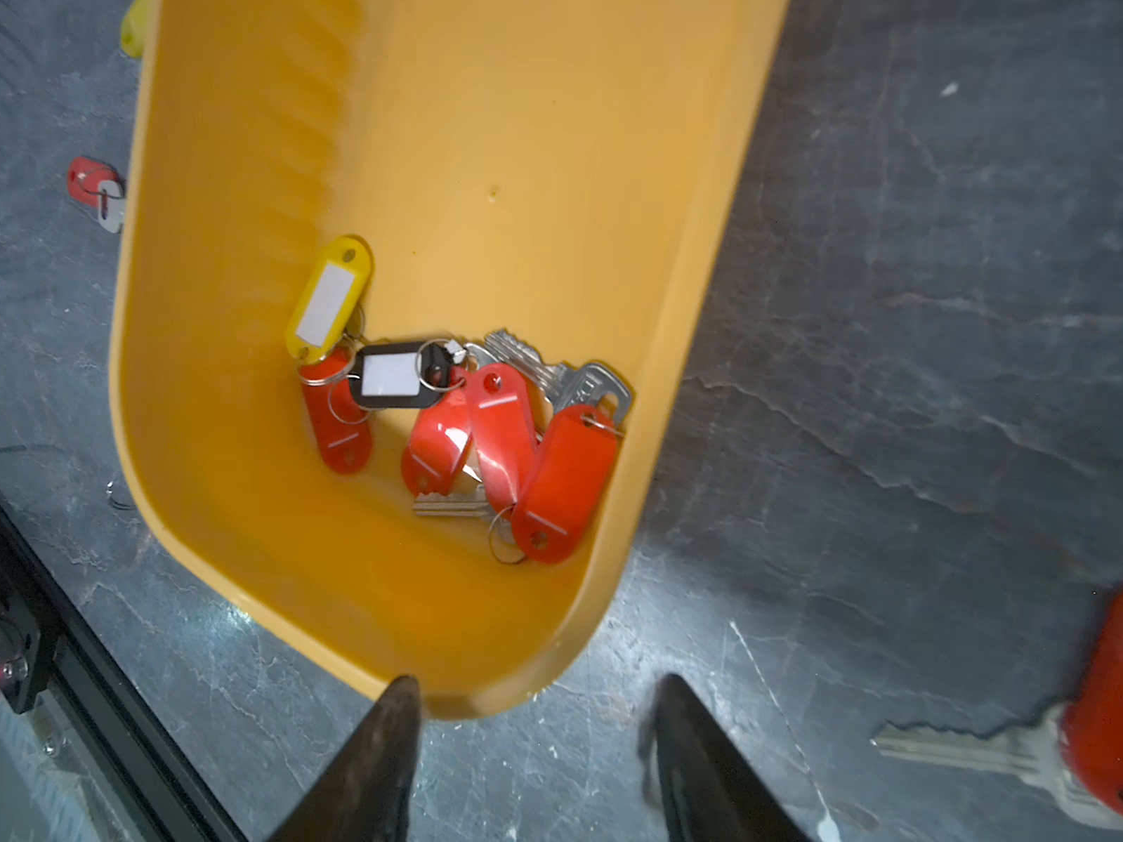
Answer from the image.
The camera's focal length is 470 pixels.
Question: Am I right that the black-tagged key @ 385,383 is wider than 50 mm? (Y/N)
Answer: N

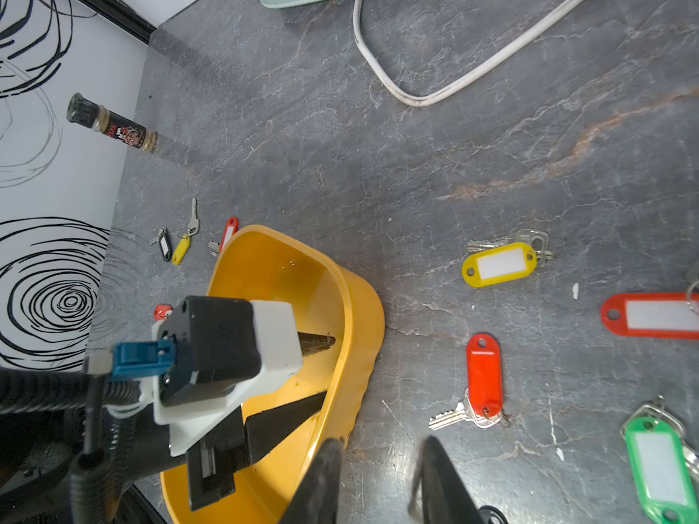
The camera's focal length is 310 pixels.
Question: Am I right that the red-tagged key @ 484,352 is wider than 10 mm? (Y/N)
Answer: Y

